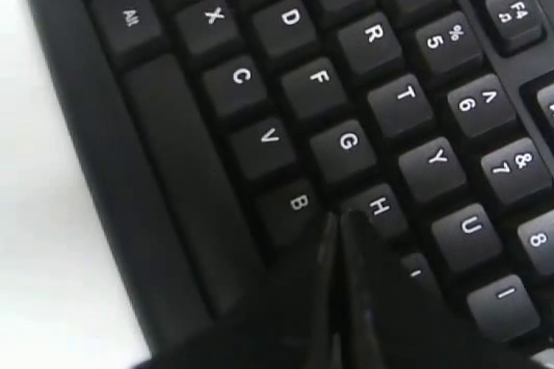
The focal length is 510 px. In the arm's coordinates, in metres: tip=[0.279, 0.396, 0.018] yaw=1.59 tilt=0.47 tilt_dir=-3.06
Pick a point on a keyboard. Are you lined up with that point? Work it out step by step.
Keyboard: pixel (268, 64)
Spot straight below the gripper: (338, 268)
Error right in the image ≈ -0.020 m
Error up in the image ≈ 0.053 m
Image right, in the arm's axes = (cos(yaw), sin(yaw)) = (cos(1.59), sin(1.59)) = (-0.019, 1.000)
Image up, in the arm's axes = (-sin(yaw), cos(yaw)) = (-1.000, -0.019)
Move = error right · image right + error up · image up = -0.020 · (-0.019, 1.000) + 0.053 · (-1.000, -0.019) = (-0.053, -0.021) m
Goal = tip + move = (0.279, 0.396) + (-0.053, -0.021) = (0.226, 0.375) m
Length of the move = √((-0.053)² + (-0.021)²) = 0.057 m
Lined up (within 0.02 m)? 0.057 ≥ 0.02, so no
